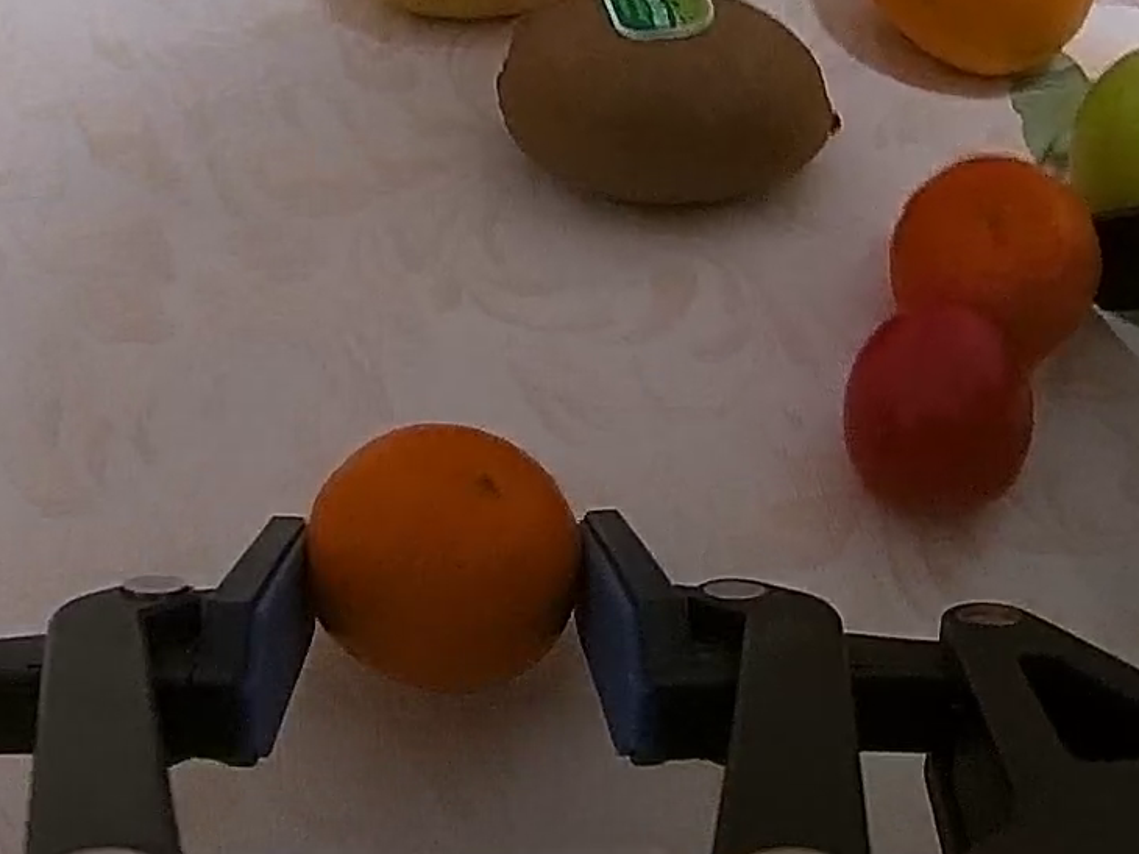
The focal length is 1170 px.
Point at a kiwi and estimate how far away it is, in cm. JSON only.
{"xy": [665, 94], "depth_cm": 20.5}
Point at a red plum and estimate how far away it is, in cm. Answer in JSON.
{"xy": [938, 402], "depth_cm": 16.2}
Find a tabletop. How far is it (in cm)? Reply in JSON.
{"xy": [30, 199], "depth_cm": 23.6}
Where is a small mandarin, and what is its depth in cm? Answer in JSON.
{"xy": [443, 553], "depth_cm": 13.0}
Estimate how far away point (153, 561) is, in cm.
17.7
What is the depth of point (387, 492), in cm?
13.5
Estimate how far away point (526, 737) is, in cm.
15.6
